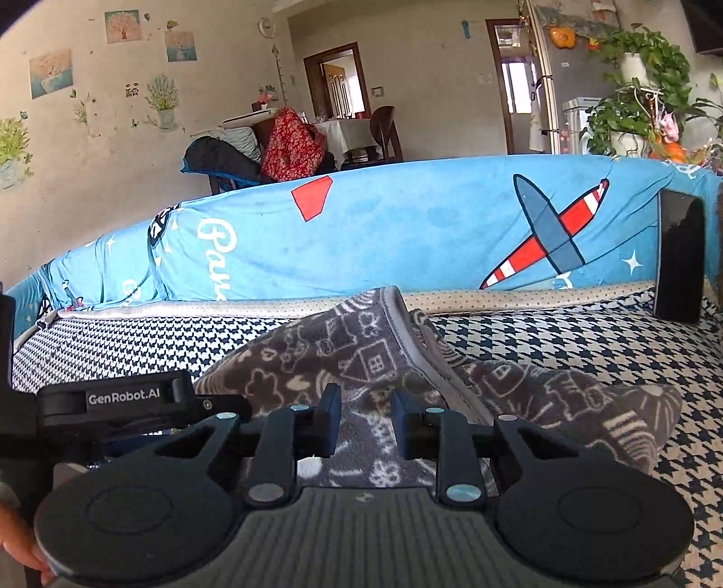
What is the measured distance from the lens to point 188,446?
0.07 meters

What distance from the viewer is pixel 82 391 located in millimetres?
105

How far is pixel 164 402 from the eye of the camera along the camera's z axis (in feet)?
0.42

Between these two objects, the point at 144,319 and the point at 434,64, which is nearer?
the point at 144,319

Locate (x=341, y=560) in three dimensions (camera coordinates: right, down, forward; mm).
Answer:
(-3, 37, 41)

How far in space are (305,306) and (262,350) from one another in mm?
214

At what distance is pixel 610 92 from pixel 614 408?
198.3cm

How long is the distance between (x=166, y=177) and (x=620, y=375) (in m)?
2.52

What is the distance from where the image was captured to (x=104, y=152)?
1.43m

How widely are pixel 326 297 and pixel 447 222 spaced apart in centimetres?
18.5

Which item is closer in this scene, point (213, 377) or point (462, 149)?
point (213, 377)

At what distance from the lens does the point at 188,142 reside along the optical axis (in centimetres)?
200.3

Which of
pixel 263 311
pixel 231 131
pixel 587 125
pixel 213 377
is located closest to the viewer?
pixel 213 377

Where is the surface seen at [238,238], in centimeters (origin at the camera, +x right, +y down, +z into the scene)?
(-18.9, -11.5, 47.8)

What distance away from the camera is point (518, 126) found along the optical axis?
3369 mm

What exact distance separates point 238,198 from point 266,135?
165.1cm

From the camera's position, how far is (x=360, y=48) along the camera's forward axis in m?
3.40

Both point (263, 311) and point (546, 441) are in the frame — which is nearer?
point (546, 441)

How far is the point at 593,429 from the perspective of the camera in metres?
0.15

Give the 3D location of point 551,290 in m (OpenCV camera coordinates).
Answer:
(0.221, -0.028, 0.353)

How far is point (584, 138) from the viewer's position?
1.10 m

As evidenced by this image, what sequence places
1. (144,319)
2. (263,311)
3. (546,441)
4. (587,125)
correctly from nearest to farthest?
(546,441) < (263,311) < (144,319) < (587,125)

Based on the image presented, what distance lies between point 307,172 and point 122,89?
149.4cm
